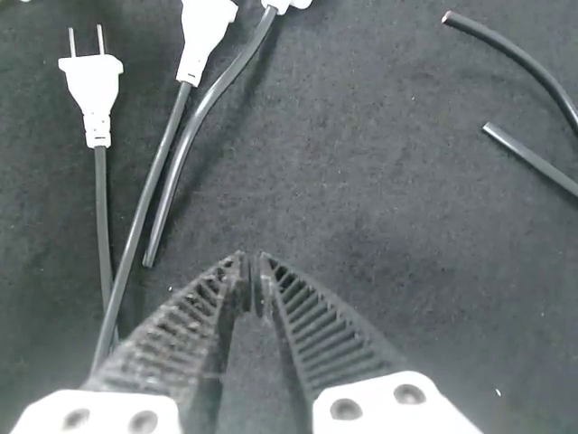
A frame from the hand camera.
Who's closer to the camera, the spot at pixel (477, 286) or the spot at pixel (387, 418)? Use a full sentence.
Of the spot at pixel (477, 286) and the spot at pixel (387, 418), the camera is closer to the spot at pixel (387, 418).
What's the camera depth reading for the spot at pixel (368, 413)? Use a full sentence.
From the lens, the spot at pixel (368, 413) is about 2.9 in away.
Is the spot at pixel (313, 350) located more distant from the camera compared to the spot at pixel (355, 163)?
no
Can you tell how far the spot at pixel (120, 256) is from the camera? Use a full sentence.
The distance from the camera to the spot at pixel (120, 256) is 6.9 in.
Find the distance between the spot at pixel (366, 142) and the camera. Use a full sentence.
The scene depth at the spot at pixel (366, 142) is 7.0 in.
